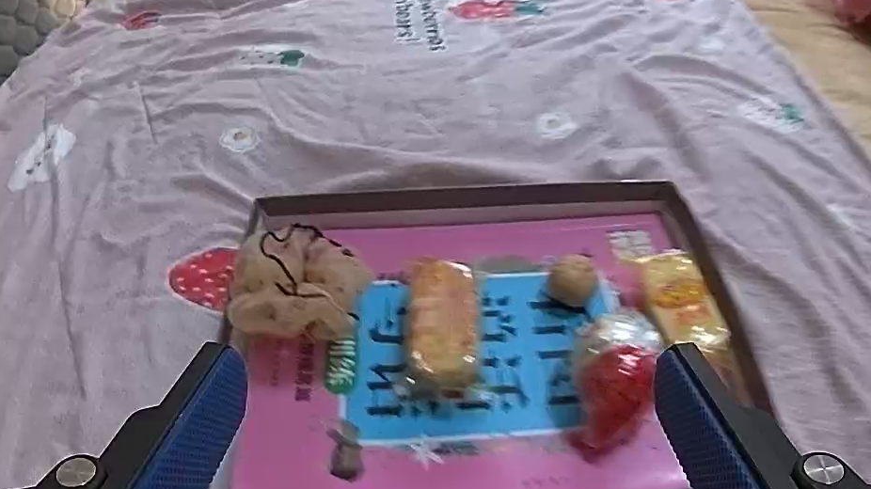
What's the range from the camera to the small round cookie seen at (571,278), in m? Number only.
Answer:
0.351
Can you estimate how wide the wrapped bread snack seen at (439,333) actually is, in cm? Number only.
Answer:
4.2
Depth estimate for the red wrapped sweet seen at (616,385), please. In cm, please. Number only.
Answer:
27.3
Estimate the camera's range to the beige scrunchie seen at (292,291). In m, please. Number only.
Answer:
0.311
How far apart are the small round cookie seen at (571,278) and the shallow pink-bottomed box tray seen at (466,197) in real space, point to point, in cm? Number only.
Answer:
10.0
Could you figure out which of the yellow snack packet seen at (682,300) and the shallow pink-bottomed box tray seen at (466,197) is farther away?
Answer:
shallow pink-bottomed box tray
